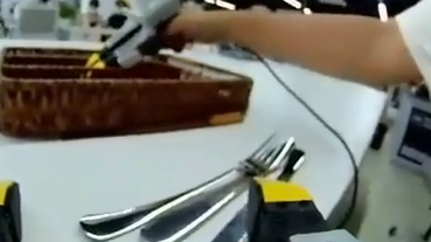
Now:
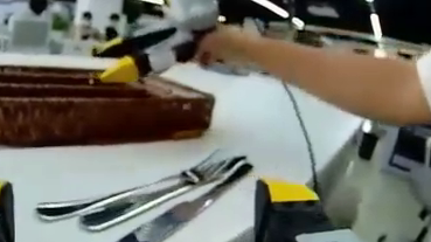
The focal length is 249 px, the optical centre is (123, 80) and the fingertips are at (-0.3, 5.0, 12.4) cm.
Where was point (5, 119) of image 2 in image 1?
[25, 106]
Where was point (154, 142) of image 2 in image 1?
[193, 129]
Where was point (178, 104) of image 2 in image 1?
[216, 87]
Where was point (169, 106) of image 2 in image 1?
[210, 89]
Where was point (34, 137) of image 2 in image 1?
[62, 127]
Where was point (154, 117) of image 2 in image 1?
[195, 101]
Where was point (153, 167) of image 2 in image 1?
[199, 160]
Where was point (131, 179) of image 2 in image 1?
[184, 176]
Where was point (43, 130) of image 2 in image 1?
[73, 118]
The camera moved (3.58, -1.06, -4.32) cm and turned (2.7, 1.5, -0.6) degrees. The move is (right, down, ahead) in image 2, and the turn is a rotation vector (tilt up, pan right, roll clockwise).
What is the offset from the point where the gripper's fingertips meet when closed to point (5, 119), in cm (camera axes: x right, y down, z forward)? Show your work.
Same point in image 1: (25, 106)
Lens distortion: too large to triangulate
Depth: about 24.3 cm
Right of the camera: about -12.7 cm
Down from the camera: about 4.3 cm
Offset = (right, down, depth) - fingertips = (-12.7, 4.3, 24.3) - (-0.3, 5.0, 12.4) = (-12.4, -0.7, 11.9) cm
Between the fingers? no
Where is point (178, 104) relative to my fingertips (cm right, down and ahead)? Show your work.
Same point in image 1: (216, 87)
Lens distortion: too large to triangulate
Depth: about 34.9 cm
Right of the camera: about 7.8 cm
Down from the camera: about 3.5 cm
Offset = (right, down, depth) - fingertips = (7.8, 3.5, 34.9) - (-0.3, 5.0, 12.4) = (8.1, -1.5, 22.5) cm
Between the fingers? no
